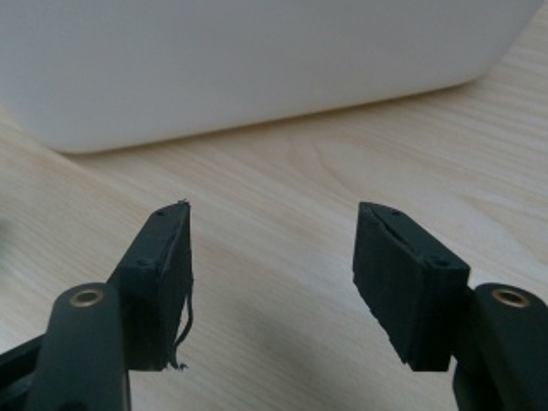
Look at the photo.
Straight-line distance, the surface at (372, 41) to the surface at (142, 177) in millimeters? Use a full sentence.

In the real scene, the surface at (372, 41) and the surface at (142, 177) are separated by 116 millimeters, point to point.

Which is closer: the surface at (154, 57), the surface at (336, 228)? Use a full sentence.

For the surface at (154, 57) versus the surface at (336, 228), closer to the camera is the surface at (154, 57).

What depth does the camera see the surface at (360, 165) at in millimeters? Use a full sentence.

The range from the camera to the surface at (360, 165) is 178 millimeters.

